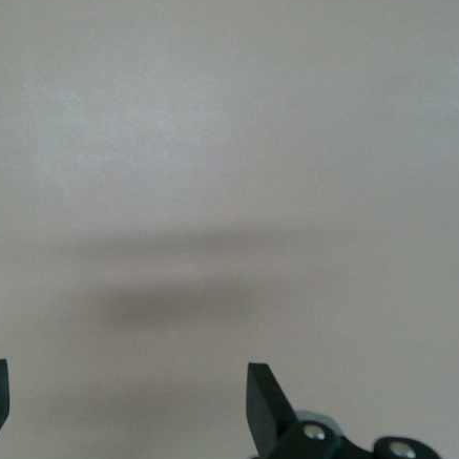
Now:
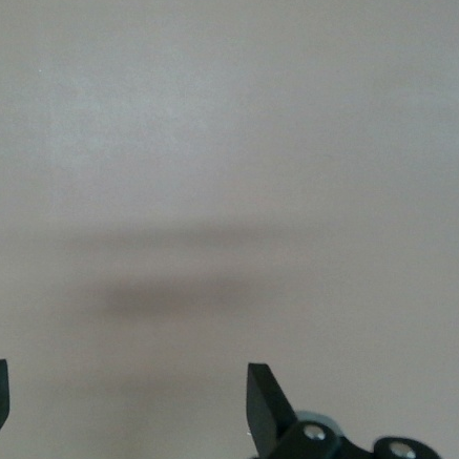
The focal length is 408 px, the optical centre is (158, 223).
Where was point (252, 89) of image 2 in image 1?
[245, 100]
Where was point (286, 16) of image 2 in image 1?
[278, 24]
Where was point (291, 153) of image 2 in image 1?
[287, 165]
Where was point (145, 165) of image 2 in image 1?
[136, 180]
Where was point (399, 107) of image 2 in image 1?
[398, 116]
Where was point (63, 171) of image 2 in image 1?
[51, 189]
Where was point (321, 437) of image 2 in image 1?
on the gripper
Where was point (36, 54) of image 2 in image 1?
[21, 68]
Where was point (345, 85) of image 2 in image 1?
[341, 94]
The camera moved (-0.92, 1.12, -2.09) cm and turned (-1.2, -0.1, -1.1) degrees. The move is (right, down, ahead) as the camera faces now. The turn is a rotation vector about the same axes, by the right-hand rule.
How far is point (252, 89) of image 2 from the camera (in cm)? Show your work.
Same point in image 1: (245, 100)
Lens distortion: small
With the camera's turn undone = (245, 100) rotated by (1.2, 0.1, 1.1) degrees = (249, 92)
Parallax in x = 249 − 252 = -3 px, too small to triangulate
Estimated depth ≈ 52.5 cm
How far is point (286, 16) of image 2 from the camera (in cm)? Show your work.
Same point in image 1: (278, 24)
Lens distortion: small
With the camera's turn undone = (278, 24) rotated by (1.2, 0.1, 1.1) degrees = (284, 16)
Parallax in x = 284 − 286 = -2 px, too small to triangulate
Estimated depth ≈ 51.3 cm
